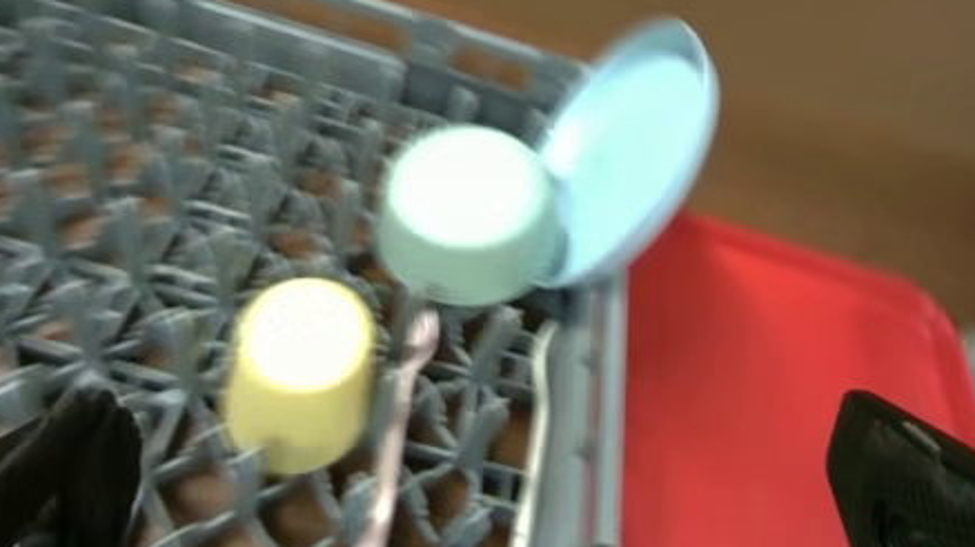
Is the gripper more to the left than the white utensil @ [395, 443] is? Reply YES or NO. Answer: NO
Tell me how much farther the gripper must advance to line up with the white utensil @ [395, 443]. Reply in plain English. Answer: The gripper's remaining advance to be level with the white utensil @ [395, 443] is 209 mm.
